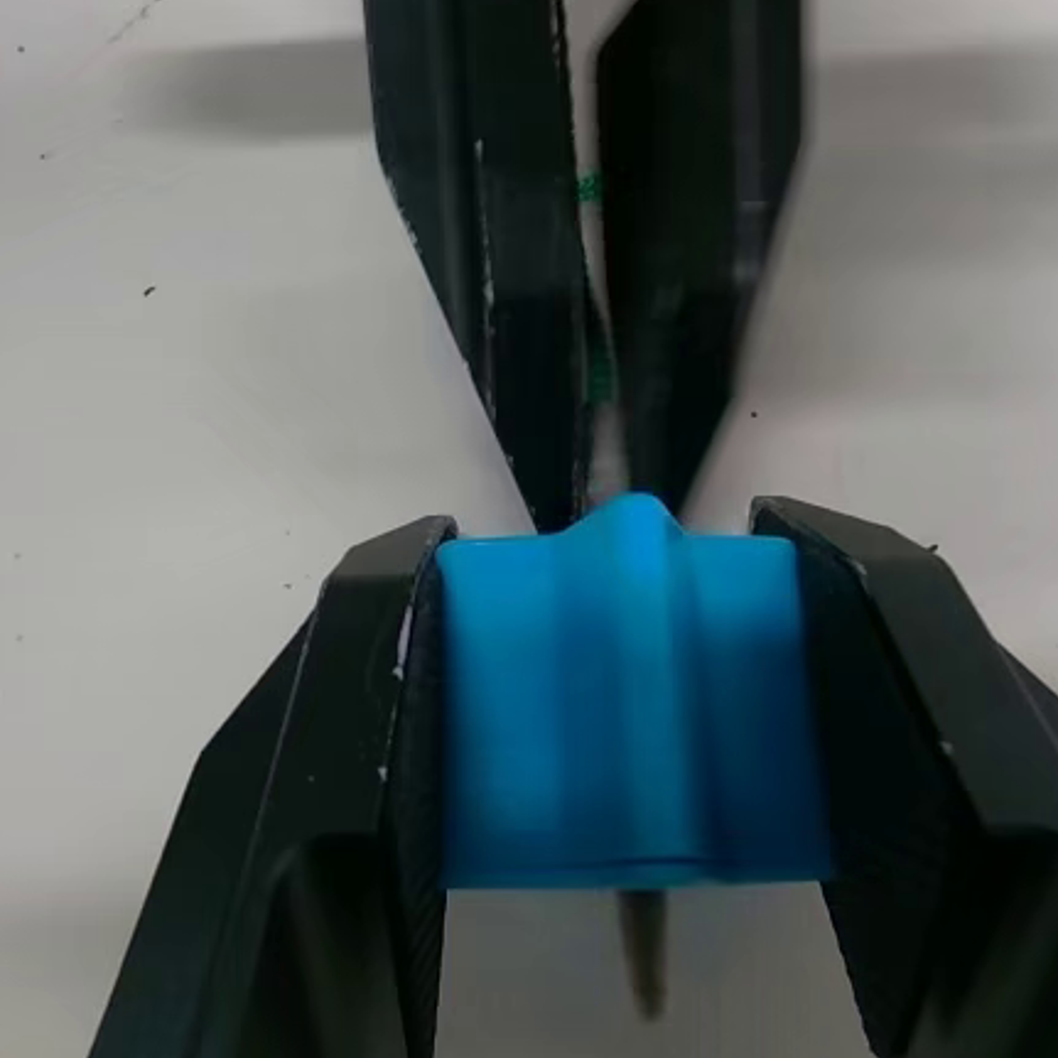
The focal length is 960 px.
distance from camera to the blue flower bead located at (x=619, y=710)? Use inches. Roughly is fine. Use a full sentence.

Measured from the camera, the blue flower bead located at (x=619, y=710) is 3 in away.

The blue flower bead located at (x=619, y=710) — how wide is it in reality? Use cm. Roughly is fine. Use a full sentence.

From the image, the width of the blue flower bead located at (x=619, y=710) is estimated at 3 cm.

